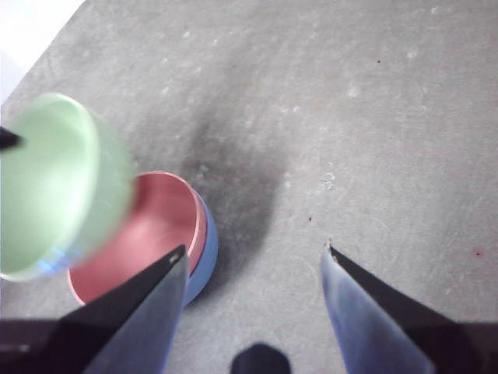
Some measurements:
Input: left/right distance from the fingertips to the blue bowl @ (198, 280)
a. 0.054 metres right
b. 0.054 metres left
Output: b. 0.054 metres left
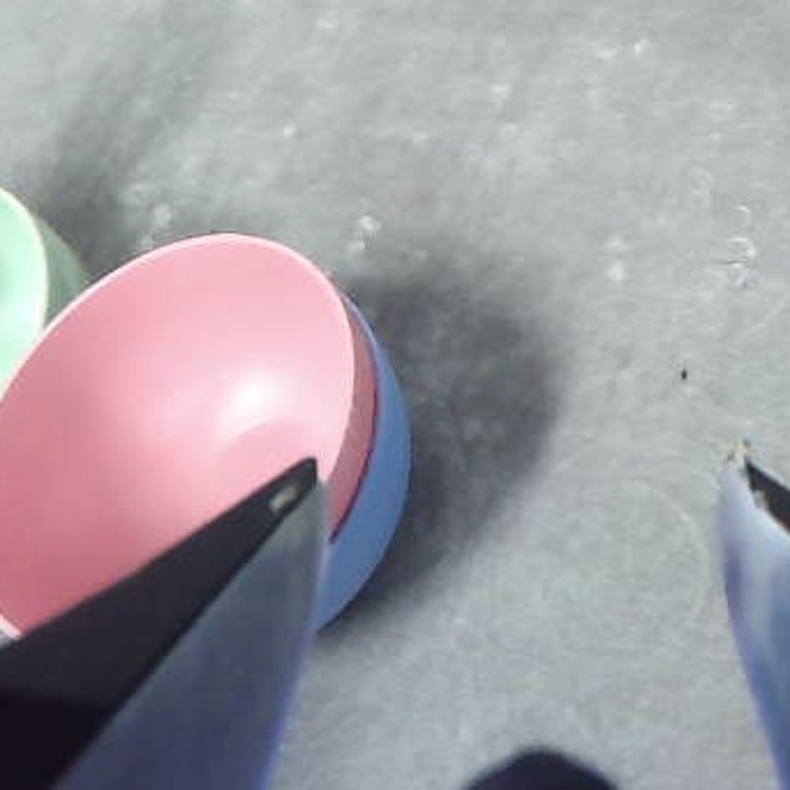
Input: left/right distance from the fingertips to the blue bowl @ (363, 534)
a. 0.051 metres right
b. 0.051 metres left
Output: b. 0.051 metres left
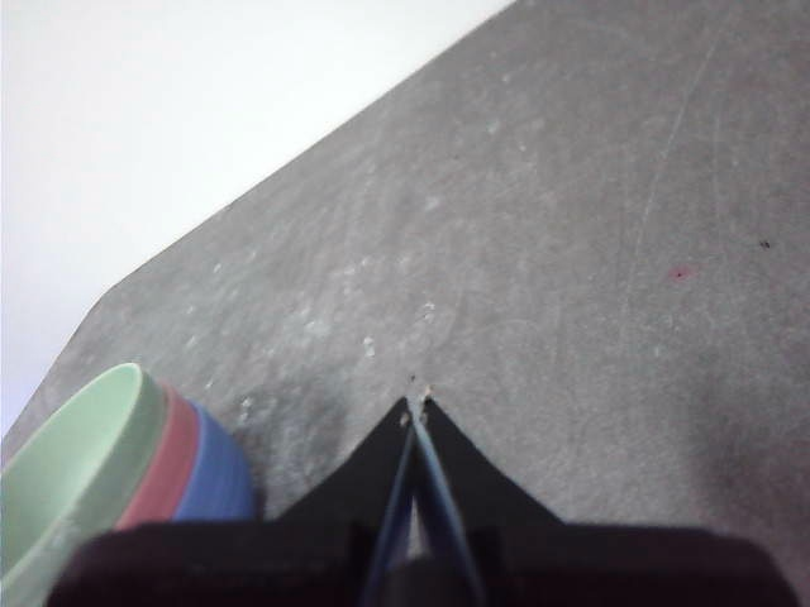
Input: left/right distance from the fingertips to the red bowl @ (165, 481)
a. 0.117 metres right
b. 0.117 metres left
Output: b. 0.117 metres left
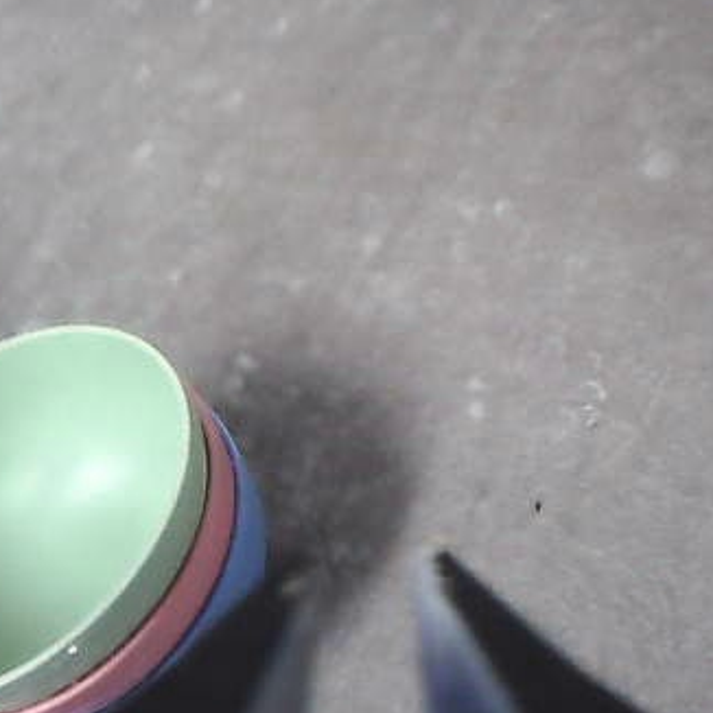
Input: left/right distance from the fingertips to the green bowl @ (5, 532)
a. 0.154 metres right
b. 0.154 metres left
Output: b. 0.154 metres left
